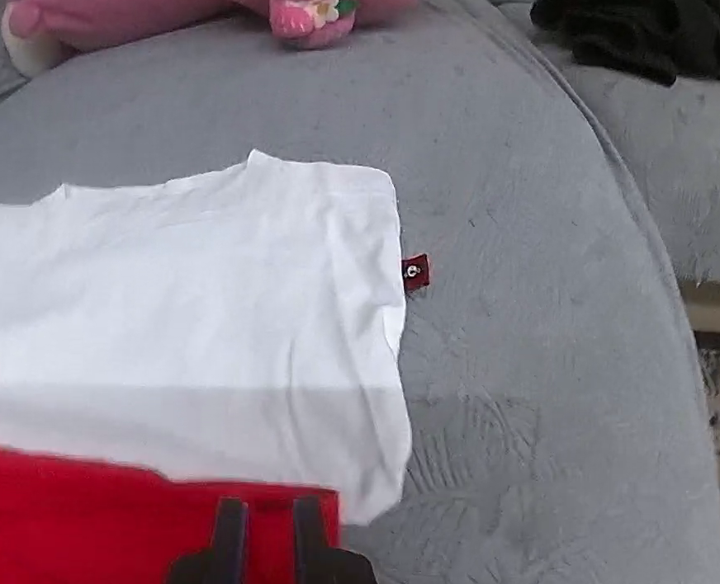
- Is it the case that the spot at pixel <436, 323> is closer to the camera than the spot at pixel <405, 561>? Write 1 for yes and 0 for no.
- 0
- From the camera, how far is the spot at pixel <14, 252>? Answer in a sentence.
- Its depth is about 26.4 cm.
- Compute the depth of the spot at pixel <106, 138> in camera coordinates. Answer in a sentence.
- It's roughly 39.2 cm from the lens.
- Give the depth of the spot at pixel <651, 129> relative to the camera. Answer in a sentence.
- It's roughly 45.1 cm from the lens.
